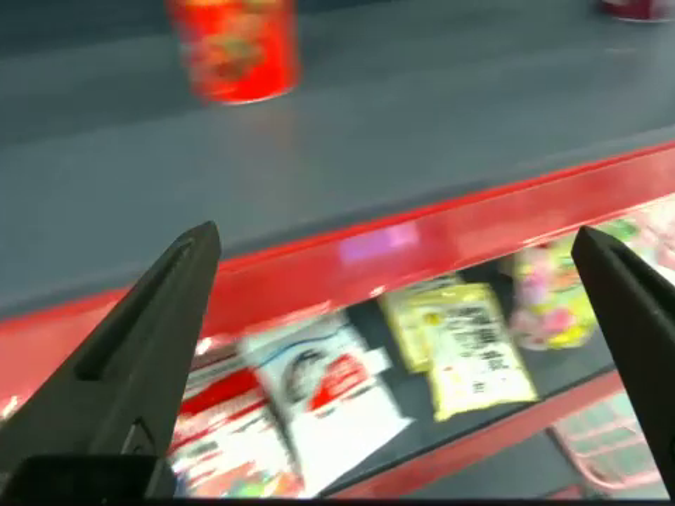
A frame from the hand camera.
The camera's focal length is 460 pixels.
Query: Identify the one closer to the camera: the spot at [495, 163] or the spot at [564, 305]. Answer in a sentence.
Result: The closer one is the spot at [495, 163].
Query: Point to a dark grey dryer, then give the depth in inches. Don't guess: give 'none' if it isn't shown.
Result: none
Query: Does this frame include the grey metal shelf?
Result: Yes.
